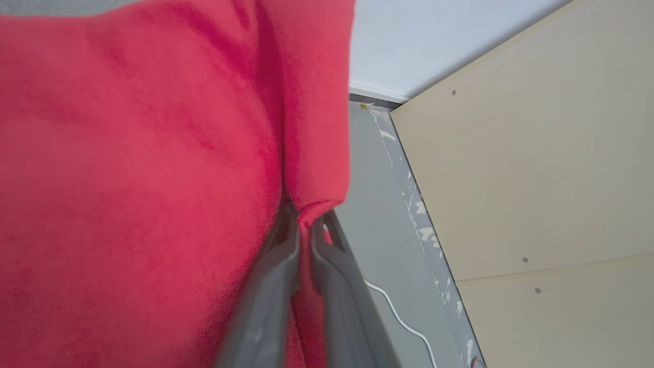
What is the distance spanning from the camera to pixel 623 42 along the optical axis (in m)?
0.543

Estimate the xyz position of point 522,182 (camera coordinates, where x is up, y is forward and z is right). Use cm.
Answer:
(0.3, 66.7, 44.1)

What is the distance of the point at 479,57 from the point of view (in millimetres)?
738

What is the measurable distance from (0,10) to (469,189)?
0.821 m

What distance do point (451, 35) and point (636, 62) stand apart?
336mm

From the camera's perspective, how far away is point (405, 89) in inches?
31.69

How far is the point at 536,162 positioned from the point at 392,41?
1.344 ft

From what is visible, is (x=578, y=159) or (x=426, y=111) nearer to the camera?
(x=578, y=159)

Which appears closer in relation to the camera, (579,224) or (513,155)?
(579,224)

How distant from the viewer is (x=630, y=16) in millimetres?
537

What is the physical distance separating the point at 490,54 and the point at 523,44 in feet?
0.221

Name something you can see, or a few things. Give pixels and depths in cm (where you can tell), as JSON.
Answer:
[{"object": "white cable", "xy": [408, 328]}, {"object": "folded red garment", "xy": [111, 170]}, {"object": "pale wooden panel", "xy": [561, 158], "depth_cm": 61.8}, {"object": "grey floor", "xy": [375, 200]}]

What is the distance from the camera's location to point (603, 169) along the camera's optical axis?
0.566 meters

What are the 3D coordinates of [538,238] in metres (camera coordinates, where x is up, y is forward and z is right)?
(-0.118, 0.638, 0.464)

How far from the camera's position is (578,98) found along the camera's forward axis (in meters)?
0.598

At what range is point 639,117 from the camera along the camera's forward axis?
1.751 ft

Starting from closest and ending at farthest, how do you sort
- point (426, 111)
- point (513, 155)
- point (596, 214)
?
point (596, 214) < point (513, 155) < point (426, 111)

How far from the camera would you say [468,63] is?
0.755 meters
